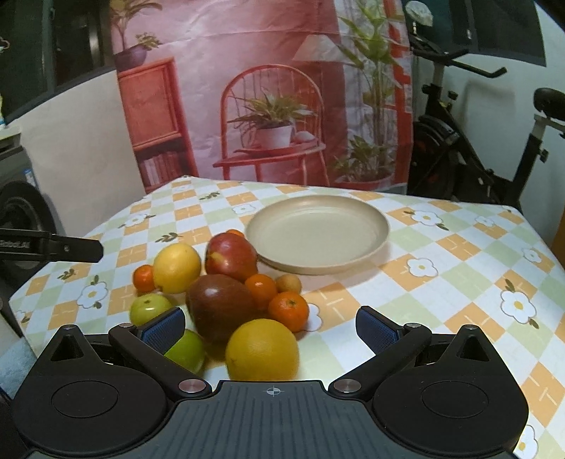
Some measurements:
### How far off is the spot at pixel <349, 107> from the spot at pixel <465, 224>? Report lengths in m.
~0.828 m

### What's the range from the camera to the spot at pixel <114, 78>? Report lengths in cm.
It's 86.5 cm away.

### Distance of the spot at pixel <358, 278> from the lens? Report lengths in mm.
Roughly 290 mm.

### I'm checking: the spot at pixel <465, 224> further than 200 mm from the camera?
Yes

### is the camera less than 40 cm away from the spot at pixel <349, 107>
No

